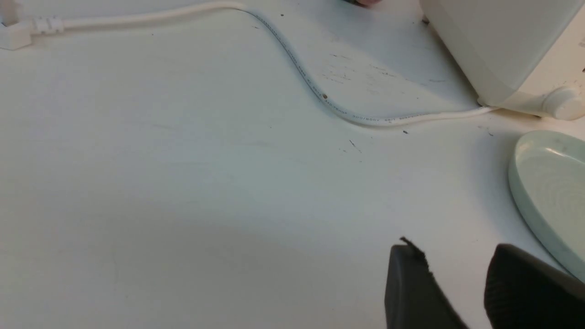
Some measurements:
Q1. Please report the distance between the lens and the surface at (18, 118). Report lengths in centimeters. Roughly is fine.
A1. 22 cm.

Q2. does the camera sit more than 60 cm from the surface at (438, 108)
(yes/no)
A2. No.

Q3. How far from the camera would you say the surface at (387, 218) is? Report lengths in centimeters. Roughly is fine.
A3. 27 cm.

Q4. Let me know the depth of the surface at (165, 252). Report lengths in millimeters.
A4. 199 mm.

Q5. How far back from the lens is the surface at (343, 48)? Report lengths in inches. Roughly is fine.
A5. 16 in.

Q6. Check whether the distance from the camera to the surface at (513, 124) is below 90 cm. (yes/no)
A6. Yes.

